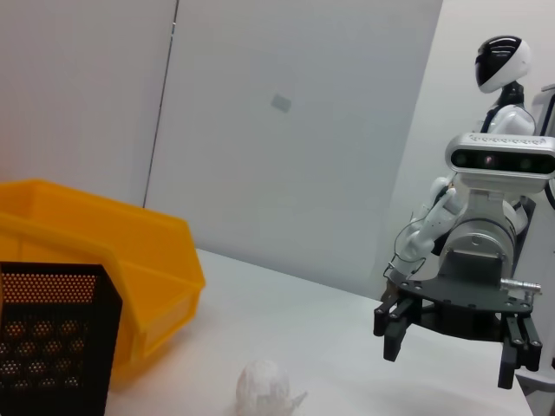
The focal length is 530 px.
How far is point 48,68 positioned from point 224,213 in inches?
14.69

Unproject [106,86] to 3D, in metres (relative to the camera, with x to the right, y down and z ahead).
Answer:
(-0.225, -0.169, 0.722)

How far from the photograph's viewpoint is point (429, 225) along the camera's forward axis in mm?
1918

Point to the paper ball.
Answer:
(262, 385)

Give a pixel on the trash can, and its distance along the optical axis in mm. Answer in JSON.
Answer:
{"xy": [131, 269], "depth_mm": 559}

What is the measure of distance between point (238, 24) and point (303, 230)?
345 millimetres

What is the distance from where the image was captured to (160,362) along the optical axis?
1.649 feet

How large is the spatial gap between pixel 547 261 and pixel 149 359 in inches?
68.56

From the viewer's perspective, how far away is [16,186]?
0.555 metres

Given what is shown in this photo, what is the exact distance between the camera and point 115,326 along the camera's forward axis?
0.352 m

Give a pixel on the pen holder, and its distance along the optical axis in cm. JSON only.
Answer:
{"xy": [52, 339], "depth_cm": 33.4}

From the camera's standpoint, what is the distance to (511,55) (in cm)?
191.7

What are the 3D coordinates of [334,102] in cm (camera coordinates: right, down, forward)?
(9.9, -17.0, 83.4)

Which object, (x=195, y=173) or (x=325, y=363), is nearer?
(x=325, y=363)

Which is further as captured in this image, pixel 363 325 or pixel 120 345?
pixel 363 325

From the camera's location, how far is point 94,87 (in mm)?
697

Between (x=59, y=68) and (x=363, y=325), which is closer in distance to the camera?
(x=59, y=68)

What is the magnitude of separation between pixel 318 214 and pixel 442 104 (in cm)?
186.4

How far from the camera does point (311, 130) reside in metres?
0.847

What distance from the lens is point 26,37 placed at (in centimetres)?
55.7
